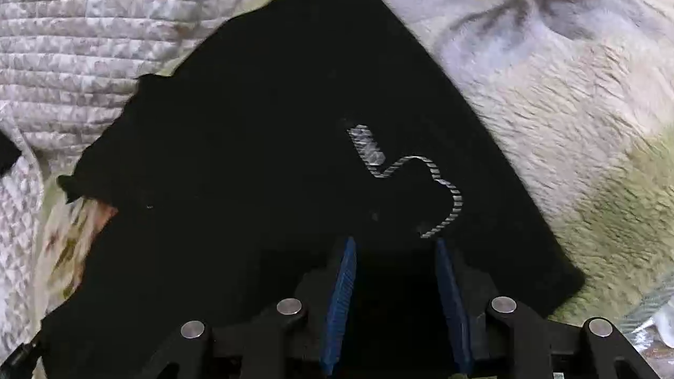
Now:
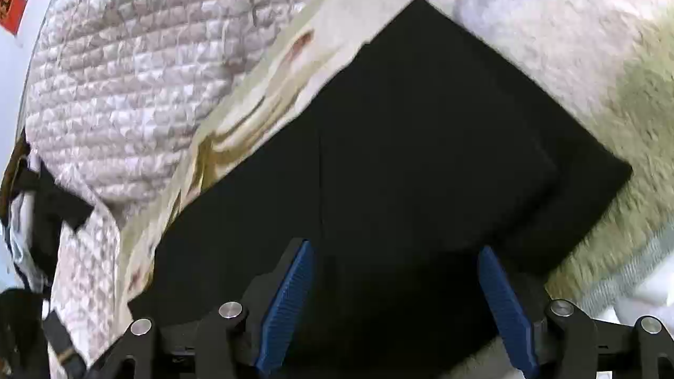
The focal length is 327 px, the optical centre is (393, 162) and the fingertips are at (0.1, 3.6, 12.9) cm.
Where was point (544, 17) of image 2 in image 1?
[535, 92]
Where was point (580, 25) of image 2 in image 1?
[572, 115]
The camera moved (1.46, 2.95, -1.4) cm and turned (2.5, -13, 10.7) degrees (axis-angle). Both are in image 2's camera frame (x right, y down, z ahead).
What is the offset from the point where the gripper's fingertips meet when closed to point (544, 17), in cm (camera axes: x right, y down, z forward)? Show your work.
Same point in image 1: (535, 92)
Lens distortion: too large to triangulate
Estimated depth ≈ 13.6 cm
Right of the camera ≈ 7.4 cm
Down from the camera ≈ -7.1 cm
Offset = (right, down, depth) - fingertips = (7.4, -7.1, 13.6) - (0.1, 3.6, 12.9) = (7.3, -10.7, 0.7) cm
Would the fingertips close on that exact spot? no
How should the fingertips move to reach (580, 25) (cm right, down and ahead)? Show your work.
Same point in image 1: (572, 115)
Lens distortion: too large to triangulate
Estimated depth ≈ 11.9 cm
Right of the camera ≈ 8.3 cm
Down from the camera ≈ -6.1 cm
Offset = (right, down, depth) - fingertips = (8.3, -6.1, 11.9) - (0.1, 3.6, 12.9) = (8.2, -9.7, -1.0) cm
Would the fingertips close on that exact spot? no
